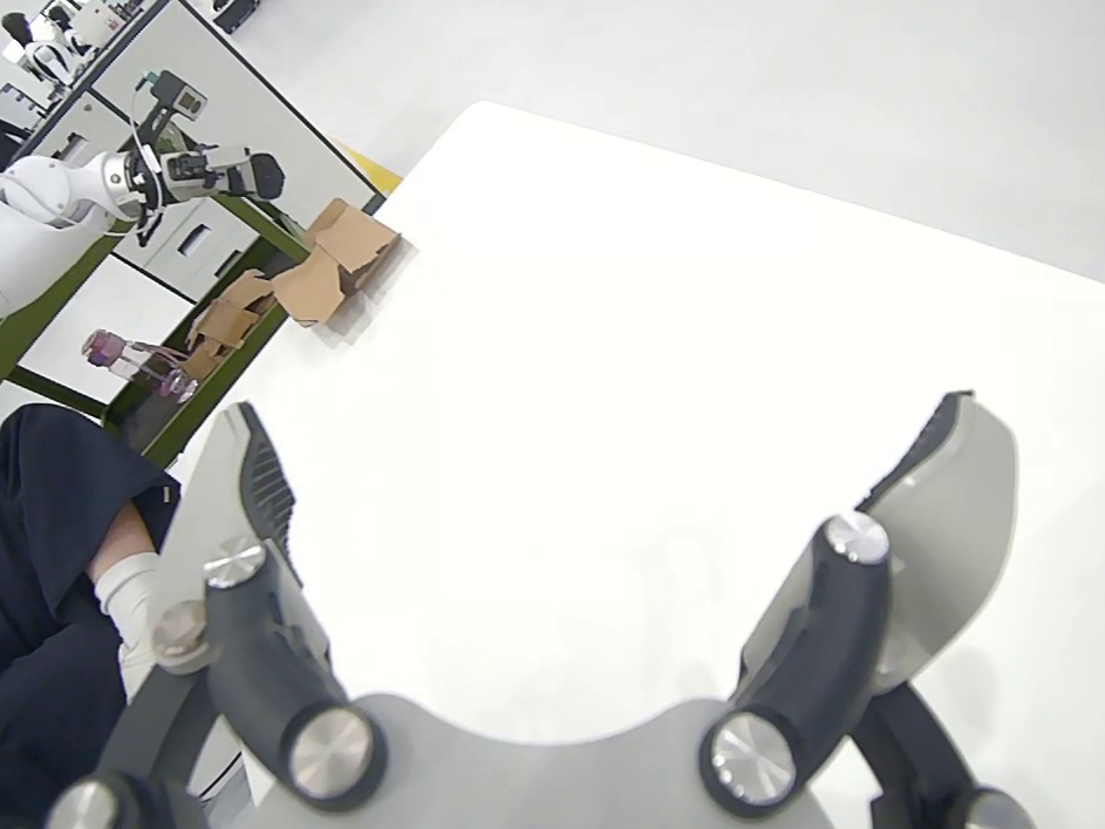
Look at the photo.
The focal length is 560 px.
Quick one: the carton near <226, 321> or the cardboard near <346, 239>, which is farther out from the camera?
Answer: The carton is further.
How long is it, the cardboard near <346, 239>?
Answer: I make the cardboard near <346, 239> about 14.3 cm.
